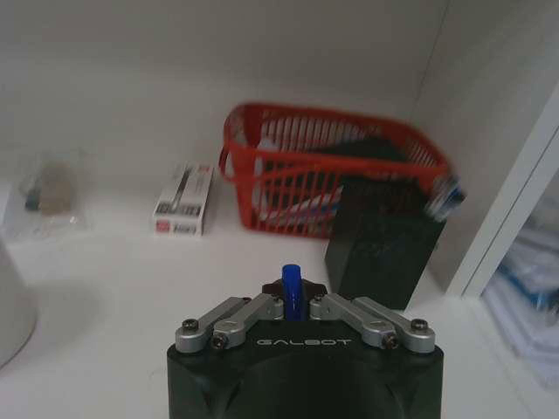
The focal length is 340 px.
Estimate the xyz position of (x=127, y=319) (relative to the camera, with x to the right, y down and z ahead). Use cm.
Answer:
(-12.6, 9.0, 28.8)

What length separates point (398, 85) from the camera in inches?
18.59

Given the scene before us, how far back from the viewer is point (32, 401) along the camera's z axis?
225 millimetres

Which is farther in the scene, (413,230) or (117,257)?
(117,257)

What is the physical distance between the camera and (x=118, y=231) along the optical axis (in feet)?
1.260

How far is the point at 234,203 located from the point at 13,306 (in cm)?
26.8

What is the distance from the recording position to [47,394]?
22.9cm

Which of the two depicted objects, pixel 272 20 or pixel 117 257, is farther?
pixel 272 20

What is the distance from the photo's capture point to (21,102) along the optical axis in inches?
19.53

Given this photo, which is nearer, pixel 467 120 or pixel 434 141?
pixel 467 120

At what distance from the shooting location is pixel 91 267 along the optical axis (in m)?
0.332

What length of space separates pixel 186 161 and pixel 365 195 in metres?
0.323

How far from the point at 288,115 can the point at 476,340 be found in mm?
351

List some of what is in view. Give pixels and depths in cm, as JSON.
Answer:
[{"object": "red basket", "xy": [263, 187], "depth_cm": 36.3}]

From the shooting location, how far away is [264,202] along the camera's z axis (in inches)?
14.94

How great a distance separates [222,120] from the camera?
1.651 feet

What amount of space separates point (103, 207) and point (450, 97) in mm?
434

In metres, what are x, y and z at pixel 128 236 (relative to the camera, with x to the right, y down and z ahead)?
(-0.165, 0.026, 0.380)
